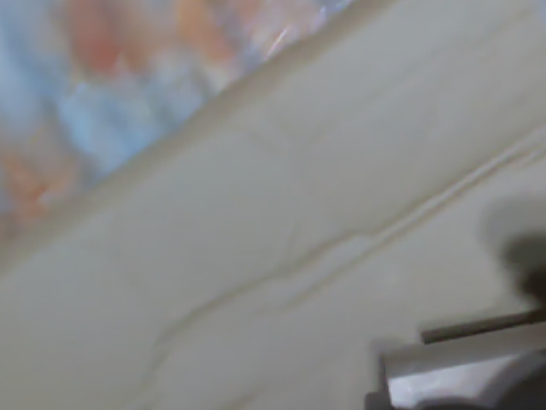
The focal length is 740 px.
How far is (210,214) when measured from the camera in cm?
34.3

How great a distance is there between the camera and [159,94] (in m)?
0.35

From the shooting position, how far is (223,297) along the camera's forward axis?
1.125ft

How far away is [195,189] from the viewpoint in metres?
0.34

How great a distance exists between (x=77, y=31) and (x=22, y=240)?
99mm

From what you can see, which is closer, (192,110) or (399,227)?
(399,227)

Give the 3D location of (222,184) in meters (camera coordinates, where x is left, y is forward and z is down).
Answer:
(0.023, 0.341, -0.009)

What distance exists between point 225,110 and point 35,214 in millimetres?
102

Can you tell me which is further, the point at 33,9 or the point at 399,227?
the point at 33,9

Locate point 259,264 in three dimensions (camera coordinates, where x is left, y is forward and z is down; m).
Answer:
(0.006, 0.339, 0.027)

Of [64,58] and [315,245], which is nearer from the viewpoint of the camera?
[315,245]

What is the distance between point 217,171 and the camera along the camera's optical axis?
0.34m

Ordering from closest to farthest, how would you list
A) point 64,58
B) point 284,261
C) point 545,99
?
point 545,99, point 284,261, point 64,58

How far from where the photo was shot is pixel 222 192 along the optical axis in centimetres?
34.1

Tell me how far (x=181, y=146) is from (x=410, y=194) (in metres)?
0.11

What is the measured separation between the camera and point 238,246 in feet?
1.12

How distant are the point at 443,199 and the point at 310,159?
62 millimetres

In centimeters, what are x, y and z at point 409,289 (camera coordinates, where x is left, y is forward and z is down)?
(-6.1, 32.6, 3.8)

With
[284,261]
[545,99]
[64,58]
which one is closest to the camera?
[545,99]

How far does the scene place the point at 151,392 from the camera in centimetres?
35.1

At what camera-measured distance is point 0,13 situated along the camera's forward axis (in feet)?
1.20

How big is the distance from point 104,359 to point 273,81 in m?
0.15

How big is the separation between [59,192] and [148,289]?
62 millimetres
